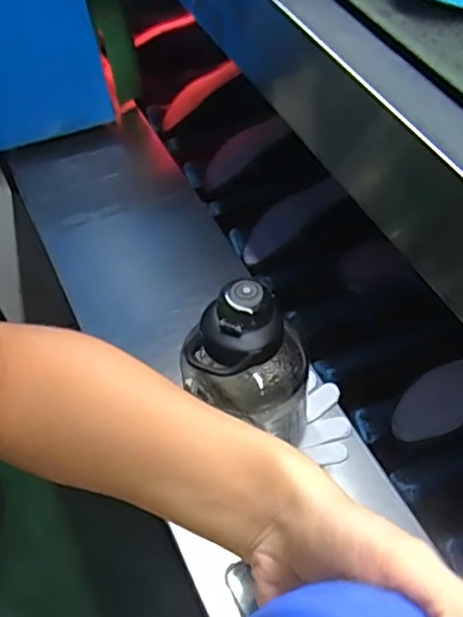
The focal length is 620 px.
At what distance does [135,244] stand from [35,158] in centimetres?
20.7

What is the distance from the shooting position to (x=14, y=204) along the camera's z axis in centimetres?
104.7

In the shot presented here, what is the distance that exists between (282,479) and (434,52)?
34.4 centimetres

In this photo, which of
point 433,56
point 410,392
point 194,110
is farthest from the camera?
point 194,110

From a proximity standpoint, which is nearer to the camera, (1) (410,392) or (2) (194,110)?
(1) (410,392)

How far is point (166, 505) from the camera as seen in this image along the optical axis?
279 millimetres

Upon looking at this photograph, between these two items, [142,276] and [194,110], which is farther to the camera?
[194,110]

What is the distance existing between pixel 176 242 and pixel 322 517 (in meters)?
0.749

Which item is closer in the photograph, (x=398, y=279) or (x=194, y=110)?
(x=398, y=279)

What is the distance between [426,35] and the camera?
0.466 meters

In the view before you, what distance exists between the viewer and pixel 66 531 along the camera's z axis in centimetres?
124.9

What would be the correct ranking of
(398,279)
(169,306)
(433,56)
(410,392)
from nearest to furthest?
(433,56), (410,392), (398,279), (169,306)

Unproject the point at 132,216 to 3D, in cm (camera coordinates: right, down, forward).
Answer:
(-13.6, -12.7, 93.8)

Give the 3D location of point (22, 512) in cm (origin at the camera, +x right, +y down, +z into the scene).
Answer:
(-40.6, 40.8, 126.1)

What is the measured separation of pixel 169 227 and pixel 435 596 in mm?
806

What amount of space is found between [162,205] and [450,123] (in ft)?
1.987

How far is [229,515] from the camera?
26.4 centimetres

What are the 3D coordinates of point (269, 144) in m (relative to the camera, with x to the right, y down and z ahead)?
(0.065, -0.253, 1.012)

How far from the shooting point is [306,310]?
85.0 cm

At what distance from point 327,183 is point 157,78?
1.443ft

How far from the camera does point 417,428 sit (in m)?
0.723

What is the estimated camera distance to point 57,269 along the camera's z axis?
91.9 cm

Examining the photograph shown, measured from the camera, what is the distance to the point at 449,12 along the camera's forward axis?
0.474m
